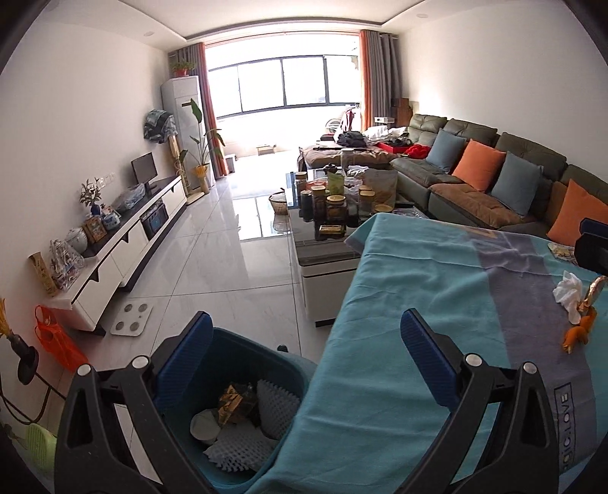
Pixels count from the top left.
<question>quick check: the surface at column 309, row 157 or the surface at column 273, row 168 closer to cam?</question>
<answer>the surface at column 309, row 157</answer>
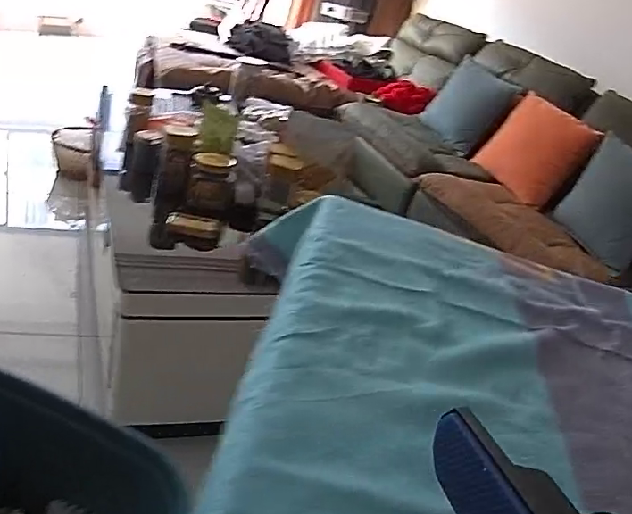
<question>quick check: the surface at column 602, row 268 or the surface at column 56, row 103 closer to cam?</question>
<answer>the surface at column 602, row 268</answer>
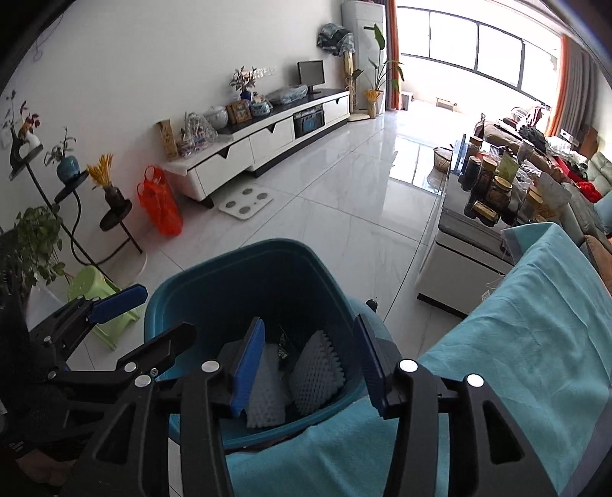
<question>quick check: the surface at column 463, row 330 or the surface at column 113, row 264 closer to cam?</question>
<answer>the surface at column 463, row 330</answer>
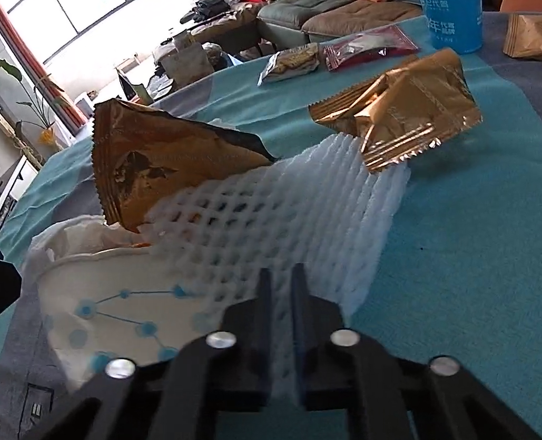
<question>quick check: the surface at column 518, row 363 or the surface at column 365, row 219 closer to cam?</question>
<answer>the surface at column 518, row 363</answer>
